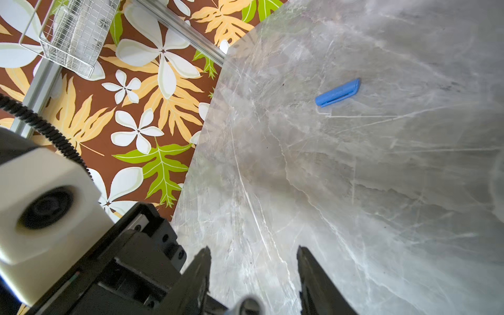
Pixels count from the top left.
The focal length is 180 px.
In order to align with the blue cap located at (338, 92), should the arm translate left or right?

Right, I think.

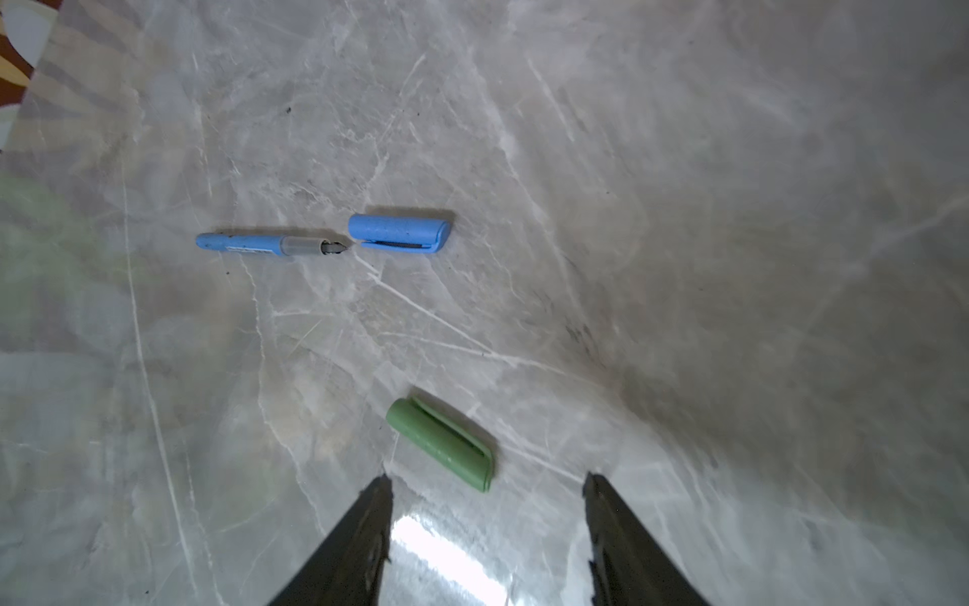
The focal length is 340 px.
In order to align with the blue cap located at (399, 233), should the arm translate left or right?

Left, I think.

